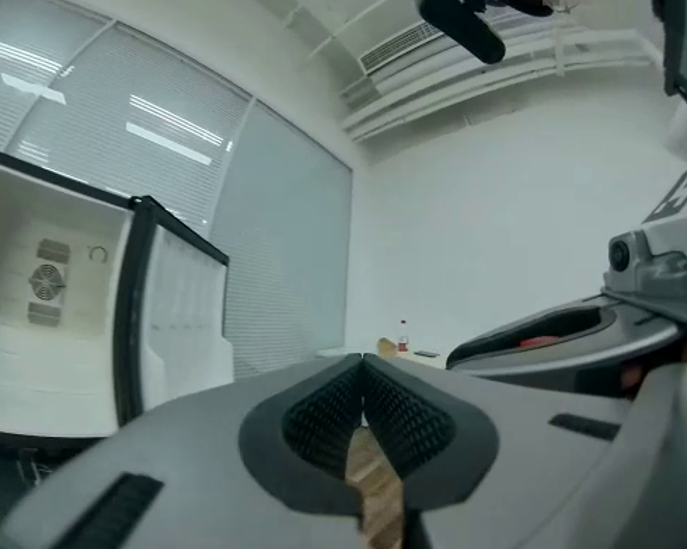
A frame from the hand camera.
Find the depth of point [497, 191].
1235 millimetres.

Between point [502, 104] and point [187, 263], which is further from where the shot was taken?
Point [502, 104].

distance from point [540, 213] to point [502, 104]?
1098 millimetres.

